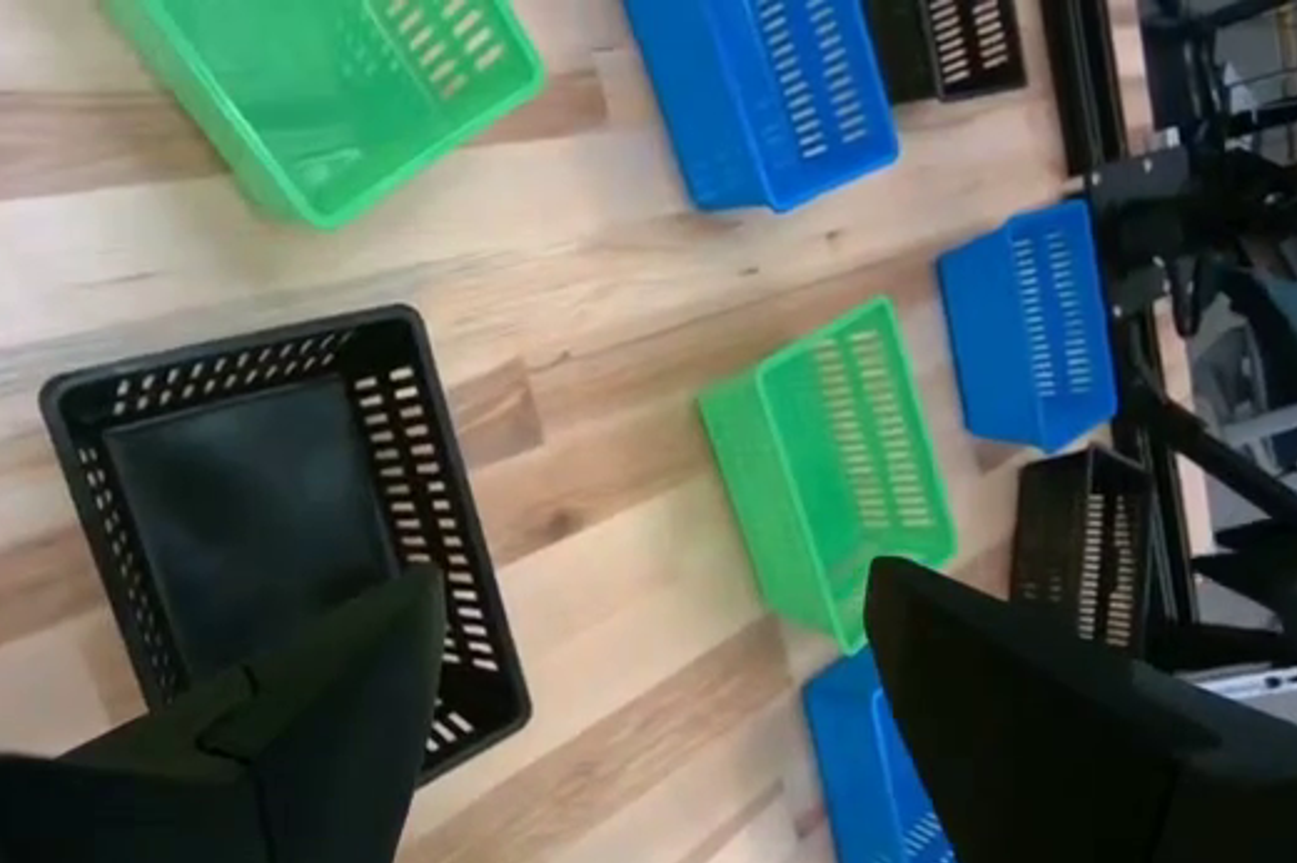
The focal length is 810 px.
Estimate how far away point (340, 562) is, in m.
0.306
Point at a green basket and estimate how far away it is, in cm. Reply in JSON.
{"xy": [814, 420], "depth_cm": 47.1}
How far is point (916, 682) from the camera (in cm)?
9.2
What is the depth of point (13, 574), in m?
0.247
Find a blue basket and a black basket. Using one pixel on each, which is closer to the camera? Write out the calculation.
Blue basket: pixel (759, 63), depth ≈ 44.5 cm
Black basket: pixel (260, 457), depth ≈ 29.0 cm
Compare the depths: 29.0 < 44.5
Closer: black basket
